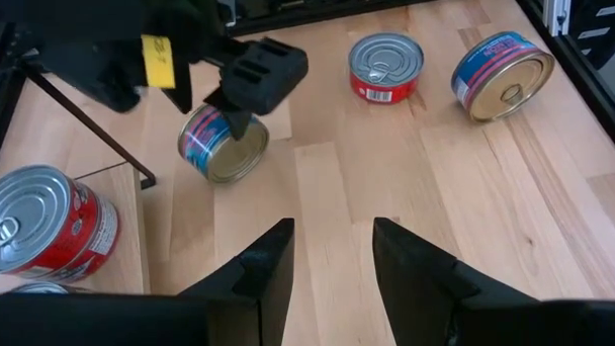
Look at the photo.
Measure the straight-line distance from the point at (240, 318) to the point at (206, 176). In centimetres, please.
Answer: Around 27.6 cm, point to point.
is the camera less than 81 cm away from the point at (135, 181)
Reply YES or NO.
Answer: YES.
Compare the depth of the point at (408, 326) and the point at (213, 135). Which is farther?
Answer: The point at (213, 135) lies farther out.
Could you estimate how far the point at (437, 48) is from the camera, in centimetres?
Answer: The depth is 42.7 cm.
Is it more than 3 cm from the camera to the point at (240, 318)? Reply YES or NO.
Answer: YES.
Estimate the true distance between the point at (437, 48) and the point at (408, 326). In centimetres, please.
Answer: 42.8 cm or so.
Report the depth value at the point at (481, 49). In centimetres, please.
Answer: Approximately 31.6 cm.
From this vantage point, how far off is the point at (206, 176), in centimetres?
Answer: Estimated at 31.0 cm.
